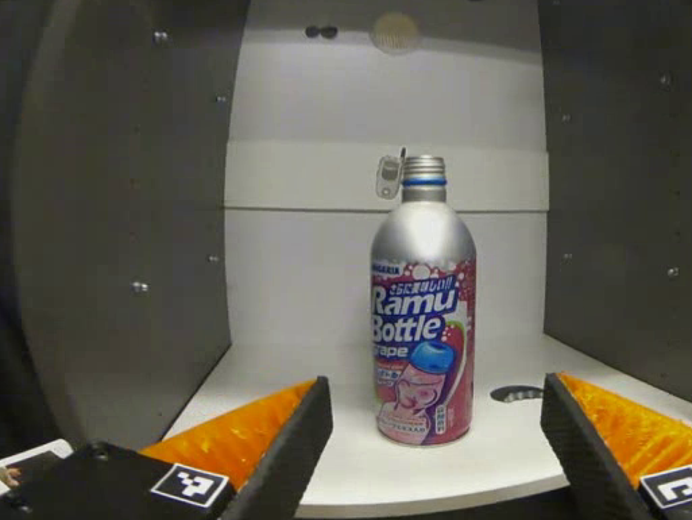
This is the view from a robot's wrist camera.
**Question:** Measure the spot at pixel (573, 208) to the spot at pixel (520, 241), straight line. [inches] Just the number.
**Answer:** 3.3

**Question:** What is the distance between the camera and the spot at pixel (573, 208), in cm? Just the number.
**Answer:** 36.8

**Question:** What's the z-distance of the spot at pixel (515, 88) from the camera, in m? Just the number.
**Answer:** 0.417

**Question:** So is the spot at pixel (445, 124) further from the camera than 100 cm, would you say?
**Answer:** No

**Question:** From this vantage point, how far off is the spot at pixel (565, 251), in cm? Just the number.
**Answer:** 39.0

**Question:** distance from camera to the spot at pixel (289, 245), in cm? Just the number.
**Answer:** 43.7

